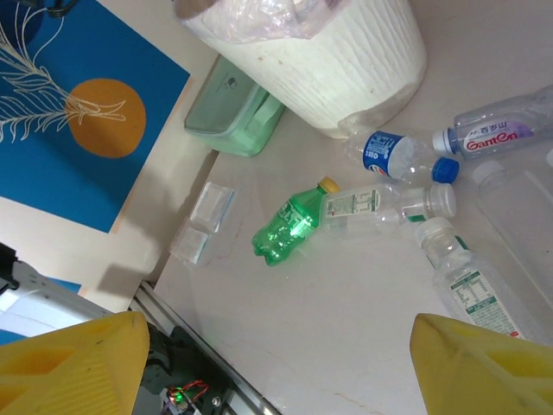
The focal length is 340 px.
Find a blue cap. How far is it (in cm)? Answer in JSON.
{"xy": [446, 168], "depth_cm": 39.6}
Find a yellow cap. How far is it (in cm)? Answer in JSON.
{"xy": [327, 183], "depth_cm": 50.1}
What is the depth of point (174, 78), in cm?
78.0
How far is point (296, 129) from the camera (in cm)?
66.3
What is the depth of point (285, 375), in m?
0.466
